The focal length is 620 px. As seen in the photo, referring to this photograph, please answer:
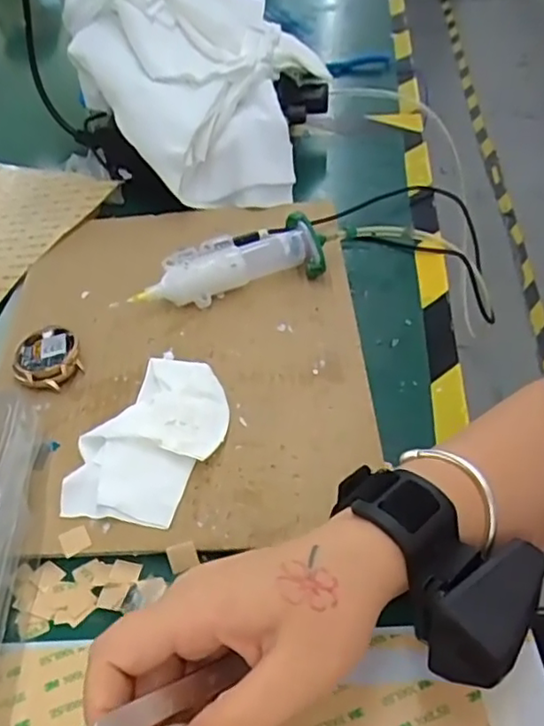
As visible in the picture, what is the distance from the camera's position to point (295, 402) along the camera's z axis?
39.2 cm

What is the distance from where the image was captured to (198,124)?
0.526m

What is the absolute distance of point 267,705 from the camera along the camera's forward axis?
19.7 cm

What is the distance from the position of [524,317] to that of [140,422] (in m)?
1.399

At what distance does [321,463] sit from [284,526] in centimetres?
4.7

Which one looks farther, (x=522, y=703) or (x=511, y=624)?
(x=522, y=703)

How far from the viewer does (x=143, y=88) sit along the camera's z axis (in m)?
0.537

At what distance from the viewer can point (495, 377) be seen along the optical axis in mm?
1563

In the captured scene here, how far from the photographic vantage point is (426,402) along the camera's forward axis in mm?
402

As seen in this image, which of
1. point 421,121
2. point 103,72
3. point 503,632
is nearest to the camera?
point 503,632

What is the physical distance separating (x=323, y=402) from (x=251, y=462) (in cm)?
6.4

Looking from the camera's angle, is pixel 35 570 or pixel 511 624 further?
pixel 35 570

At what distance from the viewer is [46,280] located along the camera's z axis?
19.67 inches

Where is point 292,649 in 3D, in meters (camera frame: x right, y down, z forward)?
(0.007, 0.100, 0.208)

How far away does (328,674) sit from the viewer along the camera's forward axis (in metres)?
0.207

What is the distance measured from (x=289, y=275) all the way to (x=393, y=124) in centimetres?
29.4

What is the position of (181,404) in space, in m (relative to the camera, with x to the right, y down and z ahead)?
(-0.056, 0.026, 0.379)

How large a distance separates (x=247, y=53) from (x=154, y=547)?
429 mm

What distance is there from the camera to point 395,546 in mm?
249

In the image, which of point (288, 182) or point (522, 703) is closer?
point (522, 703)

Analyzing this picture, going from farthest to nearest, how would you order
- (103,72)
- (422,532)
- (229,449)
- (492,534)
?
(103,72), (229,449), (492,534), (422,532)

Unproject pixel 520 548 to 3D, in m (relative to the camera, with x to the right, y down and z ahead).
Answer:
(0.109, 0.082, 0.275)

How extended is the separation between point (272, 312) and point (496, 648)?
0.283 metres
